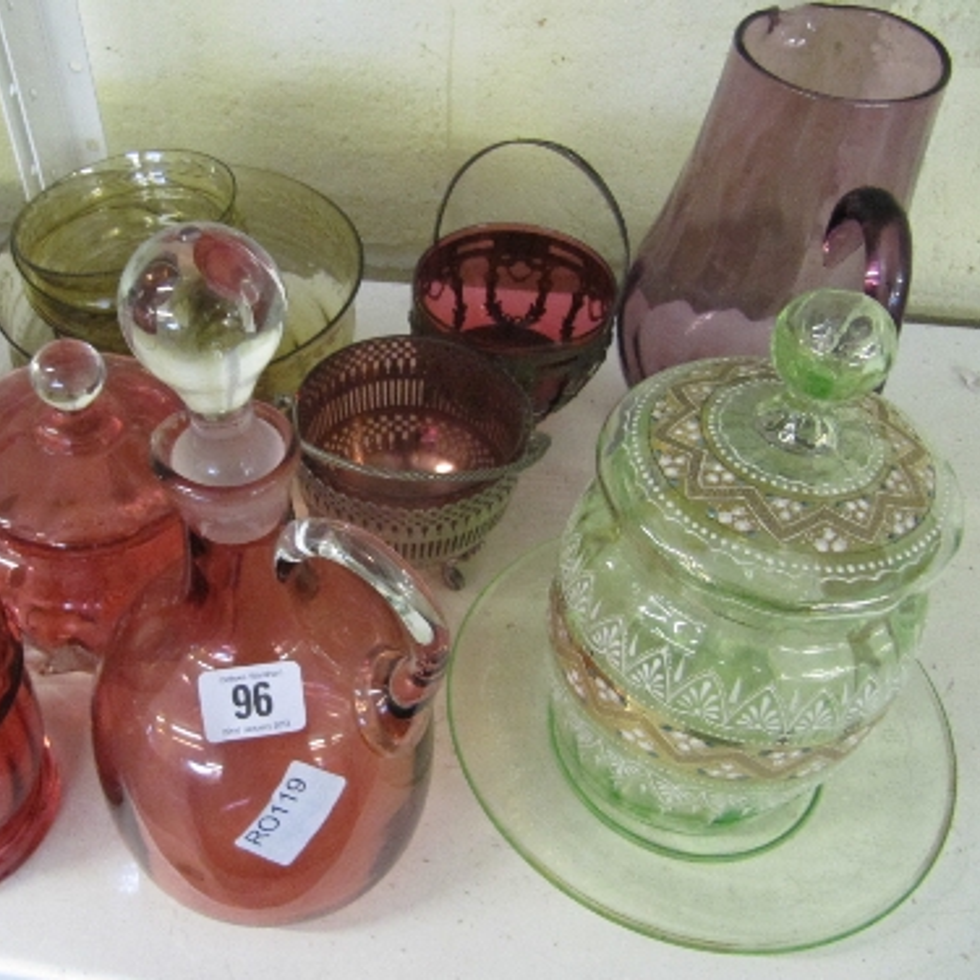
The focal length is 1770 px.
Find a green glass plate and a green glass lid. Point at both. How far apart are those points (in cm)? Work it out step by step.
Green glass plate: pixel (665, 887), depth ≈ 61.4 cm
Green glass lid: pixel (787, 466), depth ≈ 53.5 cm
Difference across the image ≈ 14.7 cm
Depth difference = 61.4 − 53.5 = 7.9 cm
Distance = √(difference across the image² + depth difference²) = √(14.7² + 7.9²) = 16.7 cm
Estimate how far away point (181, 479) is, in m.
0.51
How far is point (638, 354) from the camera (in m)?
0.73
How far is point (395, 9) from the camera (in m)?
0.76
